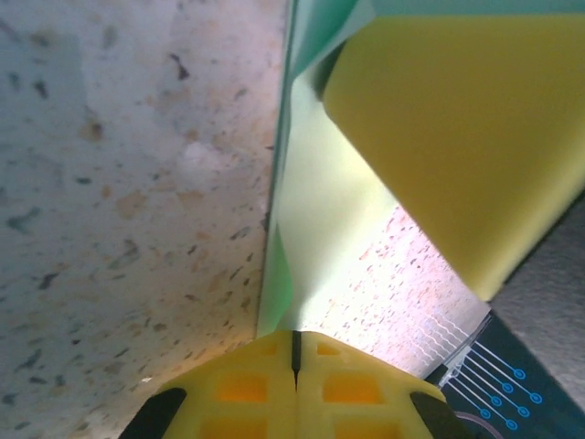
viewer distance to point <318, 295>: 10 centimeters
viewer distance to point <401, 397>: 6 centimeters
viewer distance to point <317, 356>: 8 centimeters
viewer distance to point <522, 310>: 5 centimeters
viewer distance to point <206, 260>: 6 centimeters
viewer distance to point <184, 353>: 7 centimeters
